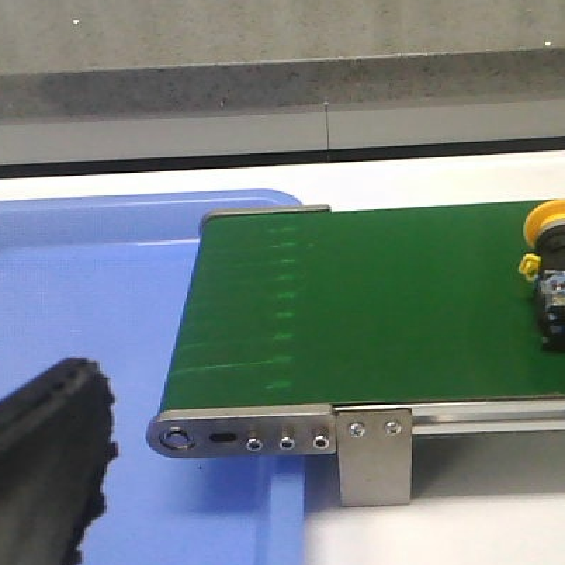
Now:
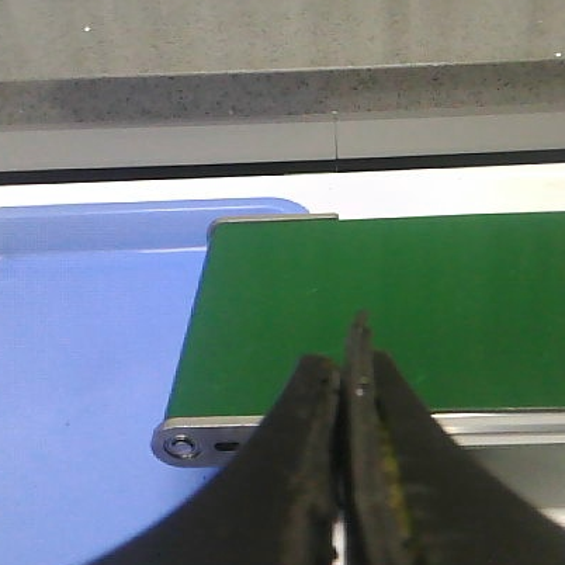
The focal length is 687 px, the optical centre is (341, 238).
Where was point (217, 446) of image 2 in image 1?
[212, 437]
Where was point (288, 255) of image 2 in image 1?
[281, 246]
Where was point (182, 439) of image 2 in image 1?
[176, 431]
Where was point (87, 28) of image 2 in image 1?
[76, 21]
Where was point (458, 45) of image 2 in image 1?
[449, 34]
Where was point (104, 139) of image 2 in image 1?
[95, 132]
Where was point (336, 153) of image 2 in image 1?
[328, 144]
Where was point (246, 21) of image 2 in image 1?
[236, 12]
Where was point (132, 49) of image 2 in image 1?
[122, 42]
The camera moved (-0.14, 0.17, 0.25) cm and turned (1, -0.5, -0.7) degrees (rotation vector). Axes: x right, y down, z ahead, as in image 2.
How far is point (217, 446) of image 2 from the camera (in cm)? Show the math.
Same point in image 1: (212, 437)
Lens distortion: small
Without the rotation = (212, 437) rotated by (-1, 0.5, 0.7) degrees = (215, 448)
Shift in x = 215 - 217 = -2 px, too small to triangulate
Depth ≈ 30.3 cm
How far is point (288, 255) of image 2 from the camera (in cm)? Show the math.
Same point in image 1: (281, 246)
Lens distortion: small
Without the rotation = (281, 246) rotated by (-1, 0.5, 0.7) degrees = (287, 257)
Shift in y = 257 - 255 = 2 px, too small to triangulate
Depth ≈ 39.5 cm
